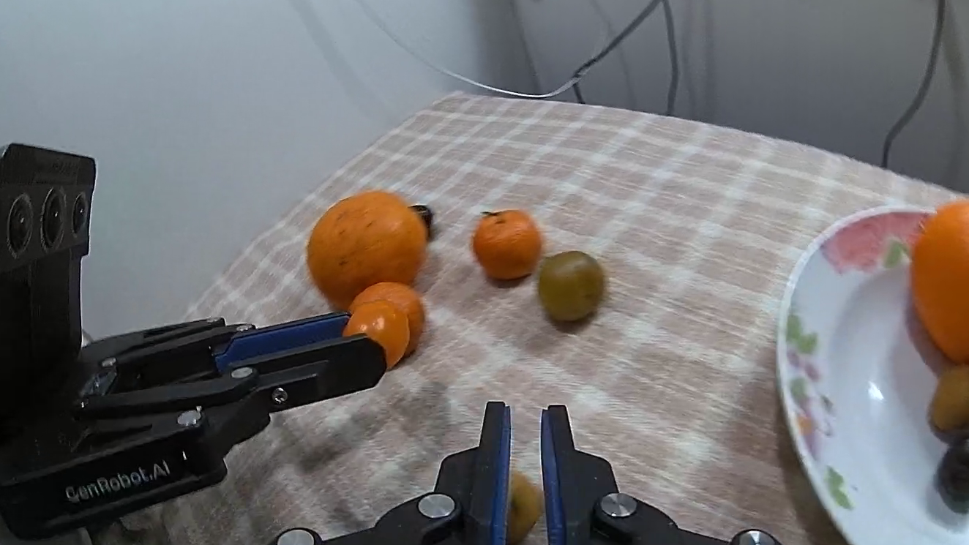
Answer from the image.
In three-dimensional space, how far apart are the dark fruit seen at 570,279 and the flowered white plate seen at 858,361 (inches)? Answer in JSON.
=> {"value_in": 5.2}
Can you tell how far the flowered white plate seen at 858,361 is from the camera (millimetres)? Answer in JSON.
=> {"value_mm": 143}
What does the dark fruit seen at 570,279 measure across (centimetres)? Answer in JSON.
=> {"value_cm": 3.0}
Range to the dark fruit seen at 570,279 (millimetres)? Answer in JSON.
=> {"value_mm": 198}
